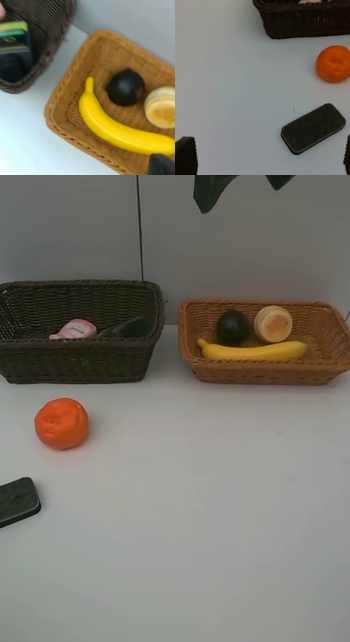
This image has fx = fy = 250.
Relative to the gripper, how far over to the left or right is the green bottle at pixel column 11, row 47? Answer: Best guess: 7.6 centimetres left.
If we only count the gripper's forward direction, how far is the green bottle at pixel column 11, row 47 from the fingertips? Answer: Roughly 31.6 centimetres.
